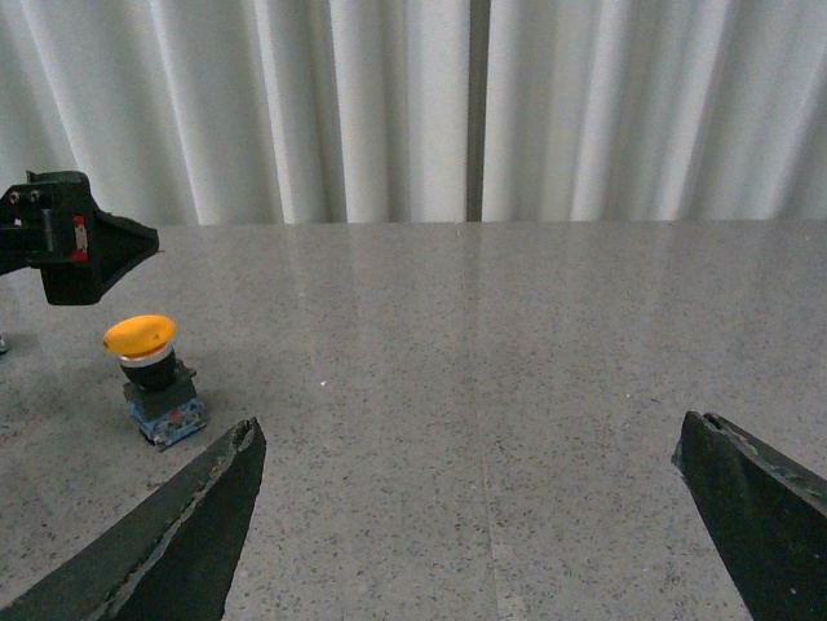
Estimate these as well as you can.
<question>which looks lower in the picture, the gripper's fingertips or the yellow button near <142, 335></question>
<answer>the gripper's fingertips</answer>
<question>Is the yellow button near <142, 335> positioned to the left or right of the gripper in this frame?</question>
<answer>left</answer>
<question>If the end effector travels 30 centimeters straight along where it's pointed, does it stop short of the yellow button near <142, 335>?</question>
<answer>no</answer>
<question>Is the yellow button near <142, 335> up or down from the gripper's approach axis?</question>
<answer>down</answer>
